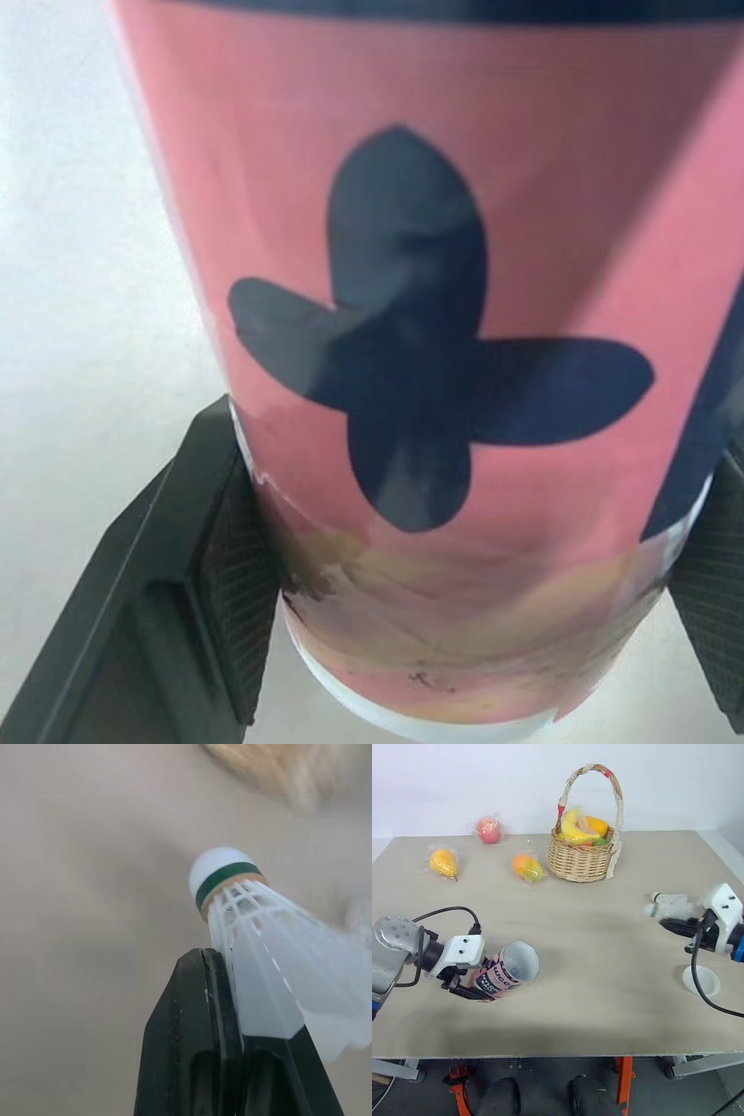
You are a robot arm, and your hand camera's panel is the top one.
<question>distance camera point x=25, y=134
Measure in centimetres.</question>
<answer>The camera is 15.5 centimetres from point x=25, y=134.</answer>
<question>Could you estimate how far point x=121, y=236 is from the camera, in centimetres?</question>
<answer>Looks like 14.4 centimetres.</answer>
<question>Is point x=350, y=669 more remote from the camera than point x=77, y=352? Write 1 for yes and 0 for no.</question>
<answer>0</answer>
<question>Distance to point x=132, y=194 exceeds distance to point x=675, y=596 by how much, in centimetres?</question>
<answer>by 7.2 centimetres</answer>
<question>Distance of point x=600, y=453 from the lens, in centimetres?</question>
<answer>Depth: 5.1 centimetres.</answer>
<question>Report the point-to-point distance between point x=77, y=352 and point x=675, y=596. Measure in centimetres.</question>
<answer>I'd say 12.5 centimetres.</answer>
